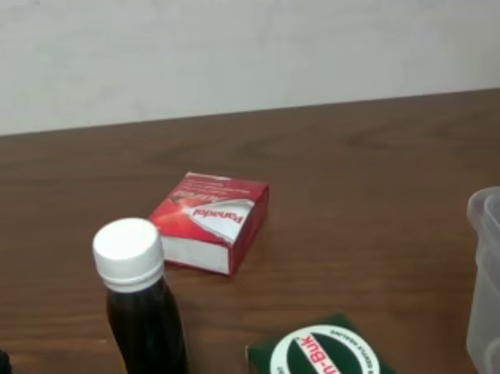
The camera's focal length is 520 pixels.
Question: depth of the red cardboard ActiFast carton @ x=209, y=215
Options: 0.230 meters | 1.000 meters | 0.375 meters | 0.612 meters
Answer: 0.375 meters

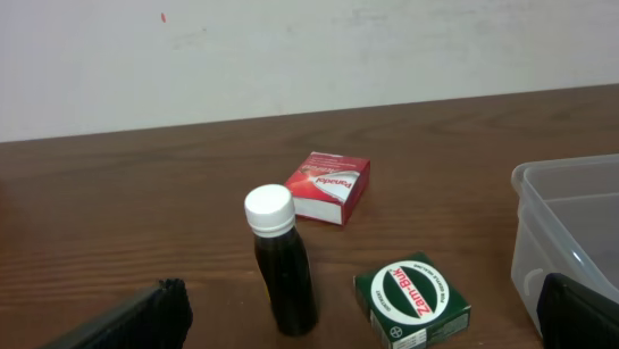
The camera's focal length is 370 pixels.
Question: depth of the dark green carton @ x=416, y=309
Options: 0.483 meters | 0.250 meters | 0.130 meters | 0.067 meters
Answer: 0.250 meters

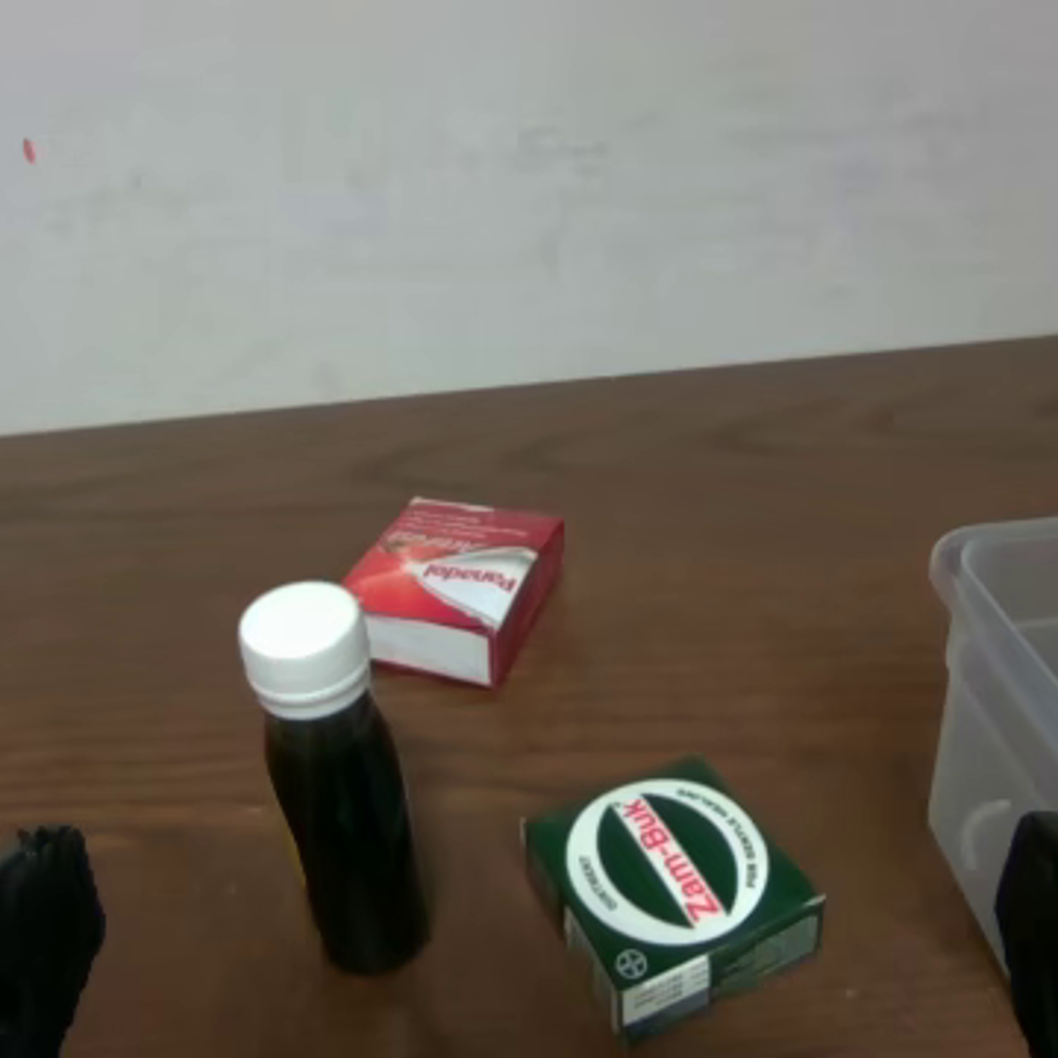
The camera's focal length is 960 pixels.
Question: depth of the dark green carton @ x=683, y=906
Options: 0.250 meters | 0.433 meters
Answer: 0.250 meters

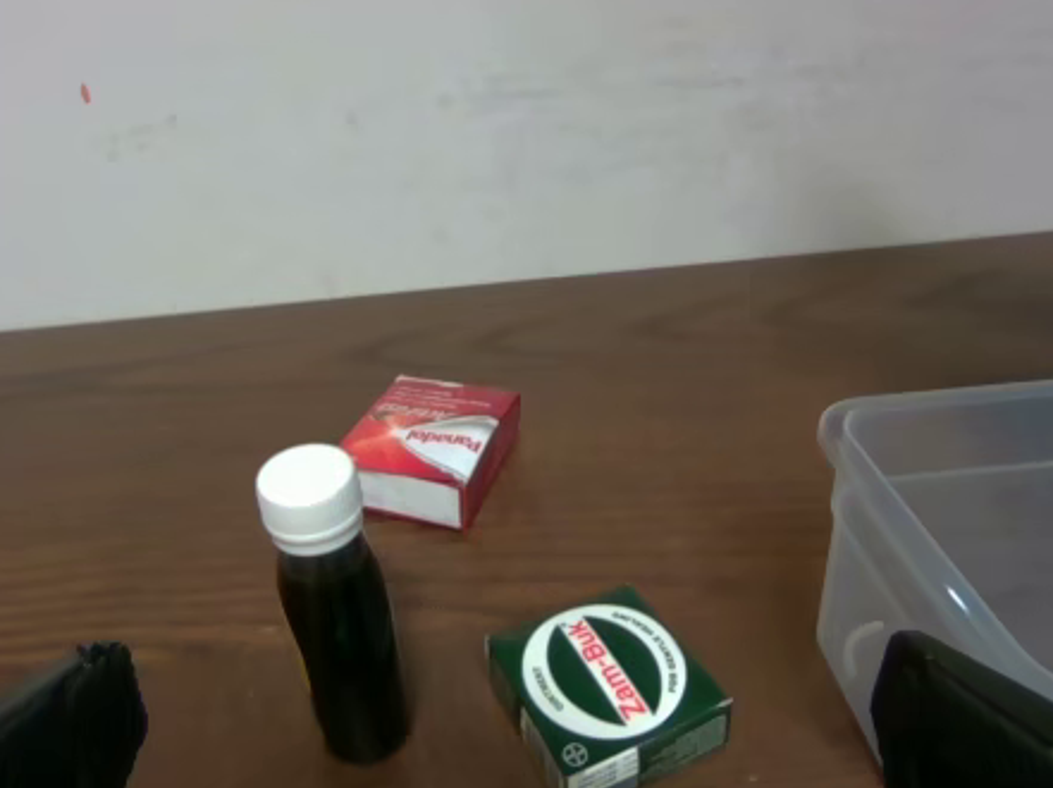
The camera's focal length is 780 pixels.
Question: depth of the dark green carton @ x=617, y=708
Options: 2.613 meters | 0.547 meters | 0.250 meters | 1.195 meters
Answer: 0.250 meters

